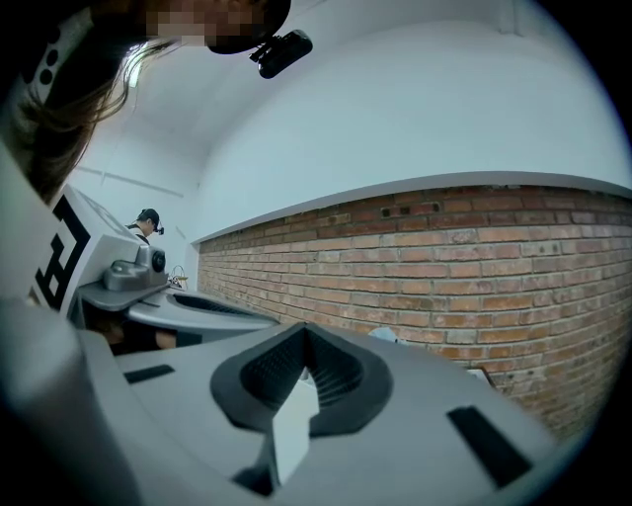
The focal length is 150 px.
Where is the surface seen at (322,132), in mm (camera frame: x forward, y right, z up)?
(604, 61, 573)

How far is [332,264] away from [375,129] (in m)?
0.589

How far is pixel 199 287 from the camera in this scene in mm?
1698

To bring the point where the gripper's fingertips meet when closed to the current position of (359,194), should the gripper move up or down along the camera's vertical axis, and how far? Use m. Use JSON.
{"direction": "up", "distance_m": 0.270}

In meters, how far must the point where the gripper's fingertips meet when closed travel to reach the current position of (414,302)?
0.523

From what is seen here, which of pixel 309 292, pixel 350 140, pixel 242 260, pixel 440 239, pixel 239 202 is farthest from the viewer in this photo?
pixel 242 260

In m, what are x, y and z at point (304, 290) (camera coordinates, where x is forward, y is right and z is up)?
(0.727, -0.026, -0.190)

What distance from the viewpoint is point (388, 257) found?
0.523 metres

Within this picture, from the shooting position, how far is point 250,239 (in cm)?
106.2

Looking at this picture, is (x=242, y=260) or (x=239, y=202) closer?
(x=239, y=202)

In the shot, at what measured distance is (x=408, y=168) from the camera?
38.7cm

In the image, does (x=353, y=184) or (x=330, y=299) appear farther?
(x=330, y=299)

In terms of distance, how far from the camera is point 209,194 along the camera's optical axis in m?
1.437

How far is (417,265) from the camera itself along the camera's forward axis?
1.509 feet

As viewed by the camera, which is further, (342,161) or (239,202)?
(239,202)

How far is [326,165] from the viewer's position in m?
0.569

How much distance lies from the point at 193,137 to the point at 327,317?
3080 millimetres

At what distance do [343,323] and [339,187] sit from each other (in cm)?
55.1

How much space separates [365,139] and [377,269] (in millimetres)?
508

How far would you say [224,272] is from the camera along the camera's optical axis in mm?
1265

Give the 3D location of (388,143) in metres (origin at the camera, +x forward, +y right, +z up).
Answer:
(0.427, 0.282, 0.387)

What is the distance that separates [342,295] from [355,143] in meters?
0.628

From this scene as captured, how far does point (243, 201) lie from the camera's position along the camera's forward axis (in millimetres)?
923

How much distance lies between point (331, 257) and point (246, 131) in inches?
57.29

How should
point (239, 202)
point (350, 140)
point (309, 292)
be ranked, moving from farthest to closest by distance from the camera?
1. point (239, 202)
2. point (309, 292)
3. point (350, 140)

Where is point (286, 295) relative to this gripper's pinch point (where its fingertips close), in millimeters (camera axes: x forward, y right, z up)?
(684, -118, -187)

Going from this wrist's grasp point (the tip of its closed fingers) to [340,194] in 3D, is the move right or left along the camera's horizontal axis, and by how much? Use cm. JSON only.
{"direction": "right", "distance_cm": 12.2}
